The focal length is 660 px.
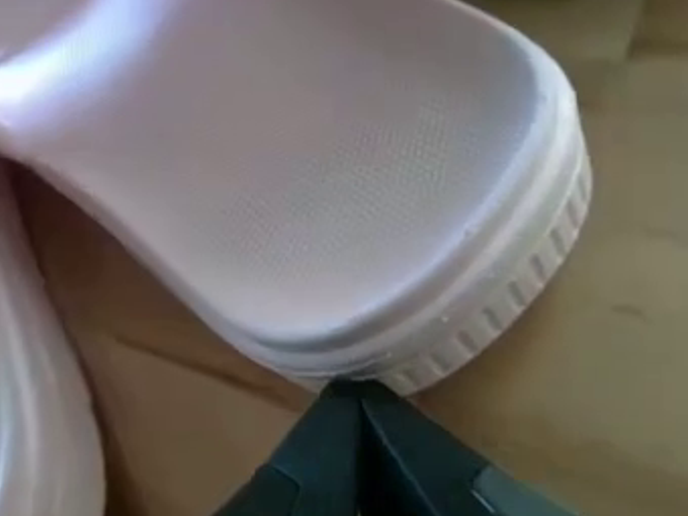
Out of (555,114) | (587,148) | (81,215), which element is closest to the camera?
(555,114)

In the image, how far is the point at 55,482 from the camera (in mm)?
135

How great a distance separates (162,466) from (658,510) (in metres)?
0.099

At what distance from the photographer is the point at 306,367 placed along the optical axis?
113 mm

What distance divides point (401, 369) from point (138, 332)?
0.081 meters

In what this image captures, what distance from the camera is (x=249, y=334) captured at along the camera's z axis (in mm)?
115

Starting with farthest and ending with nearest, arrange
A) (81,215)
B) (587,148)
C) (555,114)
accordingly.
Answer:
(81,215)
(587,148)
(555,114)

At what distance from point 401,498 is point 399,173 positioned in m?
0.063

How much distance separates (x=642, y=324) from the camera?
0.114 m

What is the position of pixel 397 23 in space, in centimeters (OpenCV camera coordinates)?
(1.0, -4.6, 13.3)

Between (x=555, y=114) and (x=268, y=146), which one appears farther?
(x=268, y=146)

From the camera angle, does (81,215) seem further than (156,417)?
Yes

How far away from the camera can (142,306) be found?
6.61 inches

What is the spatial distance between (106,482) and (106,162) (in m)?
0.075

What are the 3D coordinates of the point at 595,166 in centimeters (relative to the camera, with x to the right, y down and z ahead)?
(4.8, -1.7, 13.0)

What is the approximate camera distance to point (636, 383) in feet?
0.359

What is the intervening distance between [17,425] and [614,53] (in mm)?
150

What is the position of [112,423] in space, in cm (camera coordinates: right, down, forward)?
(-5.7, 4.1, 15.5)

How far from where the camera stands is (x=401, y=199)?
118 millimetres

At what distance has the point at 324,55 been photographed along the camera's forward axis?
0.139m

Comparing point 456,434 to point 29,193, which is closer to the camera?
point 456,434

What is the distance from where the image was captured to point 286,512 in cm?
6.2

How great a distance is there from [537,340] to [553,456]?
2.1 centimetres
